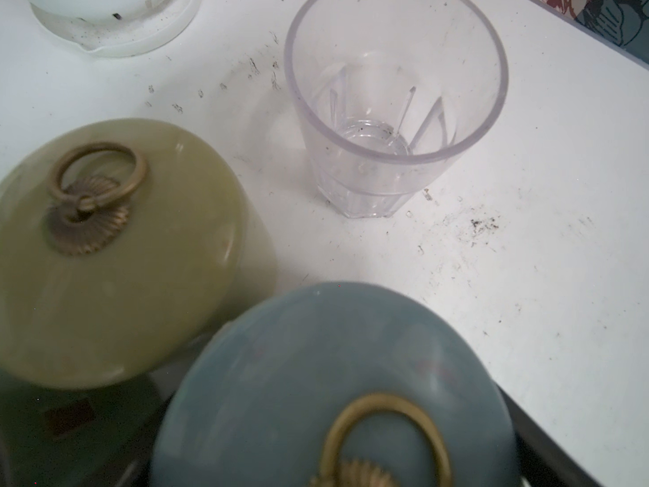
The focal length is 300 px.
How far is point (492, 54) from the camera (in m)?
0.12
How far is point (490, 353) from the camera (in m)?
0.17
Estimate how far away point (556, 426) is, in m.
0.16
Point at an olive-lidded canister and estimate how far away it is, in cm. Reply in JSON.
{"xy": [102, 255], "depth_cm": 8.0}
